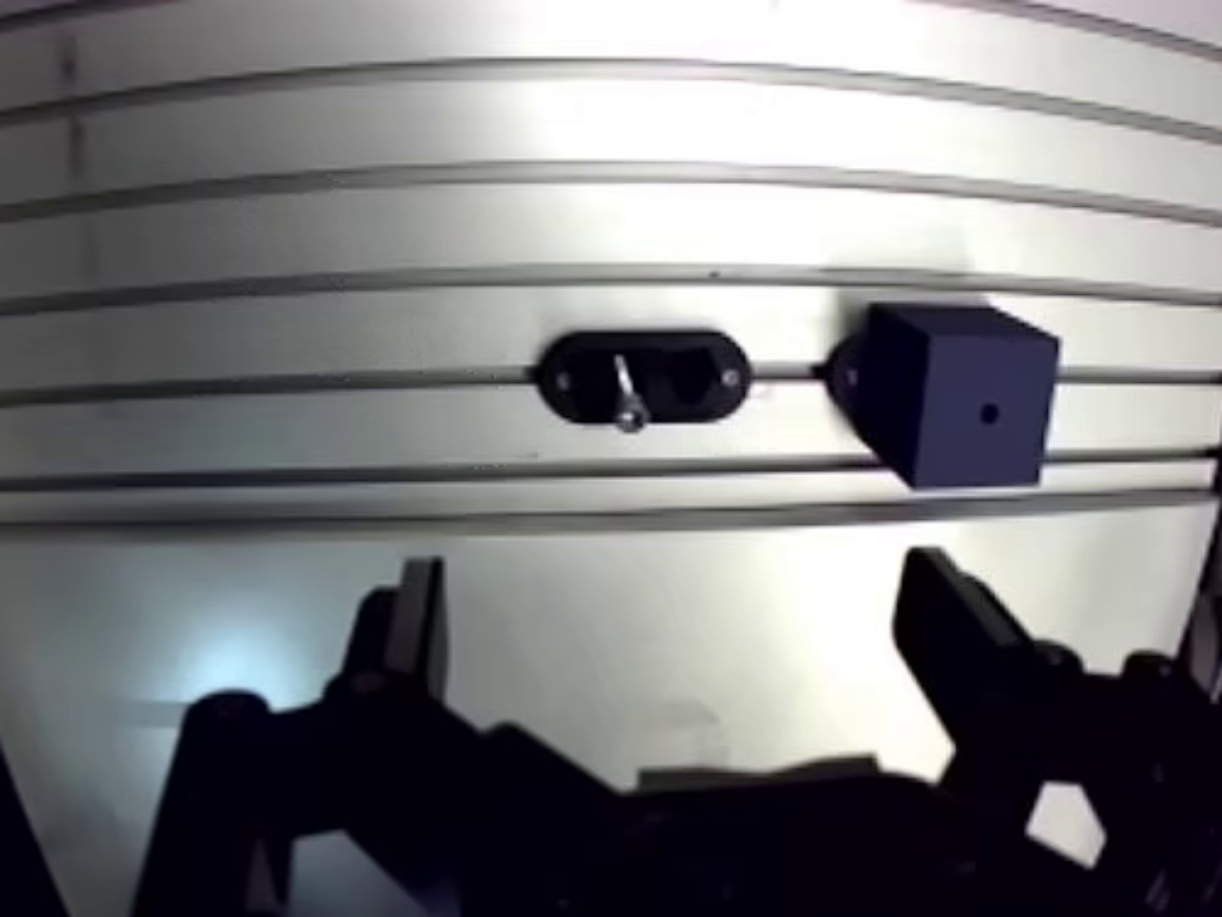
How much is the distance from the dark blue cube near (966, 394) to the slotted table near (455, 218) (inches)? 9.9 inches
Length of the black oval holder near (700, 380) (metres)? 0.109 metres
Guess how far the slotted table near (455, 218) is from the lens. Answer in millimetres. 431 millimetres
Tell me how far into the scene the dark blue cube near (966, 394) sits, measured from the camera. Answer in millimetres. 394 millimetres
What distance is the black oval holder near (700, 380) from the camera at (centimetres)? 44.2 centimetres
